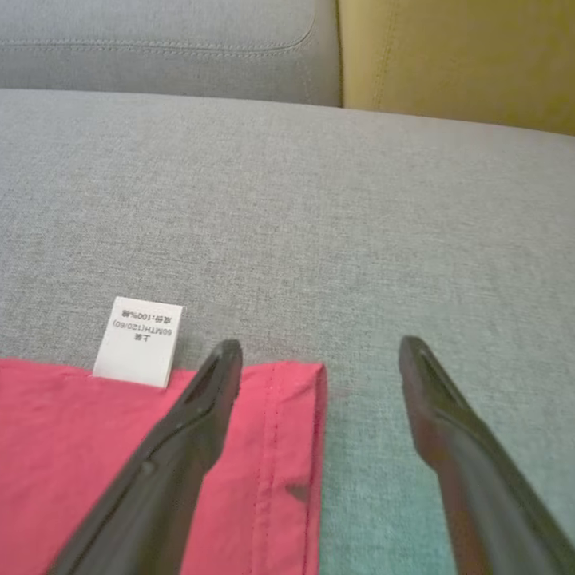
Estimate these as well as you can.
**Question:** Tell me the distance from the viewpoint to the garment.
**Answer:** 13.2 cm

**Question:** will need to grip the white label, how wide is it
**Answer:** 2.9 cm

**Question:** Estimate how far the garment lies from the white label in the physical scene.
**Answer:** 5.6 cm

